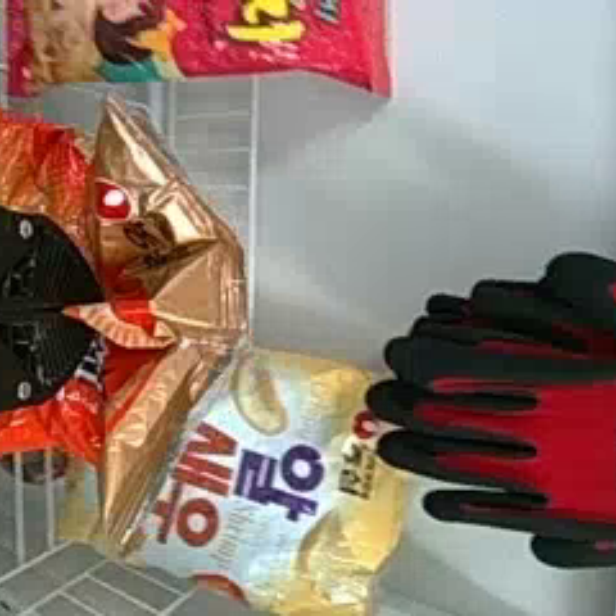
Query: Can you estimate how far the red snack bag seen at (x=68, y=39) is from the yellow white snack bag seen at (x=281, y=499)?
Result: 29.8 centimetres
